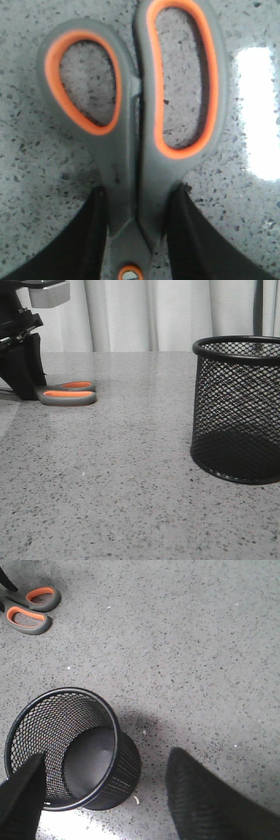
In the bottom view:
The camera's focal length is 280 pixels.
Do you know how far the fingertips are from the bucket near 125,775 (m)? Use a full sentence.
The bucket near 125,775 lies roughly 0.120 meters from the fingertips.
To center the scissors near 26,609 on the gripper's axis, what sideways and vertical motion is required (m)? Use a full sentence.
The horizontal and vertical correction to target the scissors near 26,609 is 0.107 meters to the left and 0.041 meters up.
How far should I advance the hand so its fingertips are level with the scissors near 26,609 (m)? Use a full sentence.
The scissors near 26,609 lies ahead of the gripper tips, along the gripper axis, by 0.312 meters.
